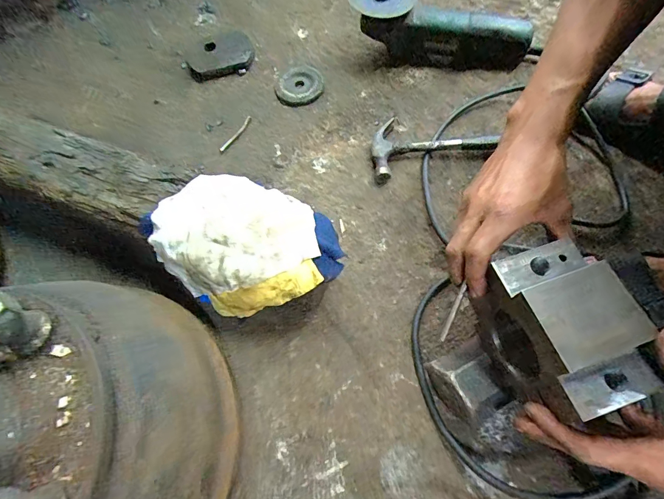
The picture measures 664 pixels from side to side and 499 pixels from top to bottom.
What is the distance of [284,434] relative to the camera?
41.2cm

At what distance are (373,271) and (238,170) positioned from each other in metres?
0.252

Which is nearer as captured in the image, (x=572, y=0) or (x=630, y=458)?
(x=630, y=458)

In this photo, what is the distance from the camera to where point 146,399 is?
29.0cm

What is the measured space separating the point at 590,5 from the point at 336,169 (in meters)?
0.331

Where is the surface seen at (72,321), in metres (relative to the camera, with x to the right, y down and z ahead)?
(-0.205, 0.056, 0.296)

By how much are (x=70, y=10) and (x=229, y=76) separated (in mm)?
333

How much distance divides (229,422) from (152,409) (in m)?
0.108

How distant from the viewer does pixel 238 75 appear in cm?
64.4

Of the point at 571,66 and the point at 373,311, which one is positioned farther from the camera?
the point at 373,311

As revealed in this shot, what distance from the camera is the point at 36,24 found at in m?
0.686

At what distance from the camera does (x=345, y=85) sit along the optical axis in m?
0.622

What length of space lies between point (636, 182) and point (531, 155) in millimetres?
323

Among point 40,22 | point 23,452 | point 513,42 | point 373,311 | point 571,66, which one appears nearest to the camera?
point 23,452

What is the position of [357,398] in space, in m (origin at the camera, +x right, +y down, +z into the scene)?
(0.029, 0.170, 0.426)

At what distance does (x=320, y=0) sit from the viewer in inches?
28.90

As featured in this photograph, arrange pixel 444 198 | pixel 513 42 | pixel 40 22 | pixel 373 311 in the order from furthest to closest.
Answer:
1. pixel 40 22
2. pixel 513 42
3. pixel 444 198
4. pixel 373 311

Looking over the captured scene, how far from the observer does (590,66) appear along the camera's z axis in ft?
1.023

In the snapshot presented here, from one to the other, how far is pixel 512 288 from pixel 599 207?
317mm

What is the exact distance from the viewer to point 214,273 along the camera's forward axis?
0.395 metres

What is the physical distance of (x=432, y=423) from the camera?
414 millimetres

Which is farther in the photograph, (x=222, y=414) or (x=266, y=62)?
(x=266, y=62)

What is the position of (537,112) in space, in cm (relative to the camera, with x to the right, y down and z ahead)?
(18.1, -12.1, 32.9)
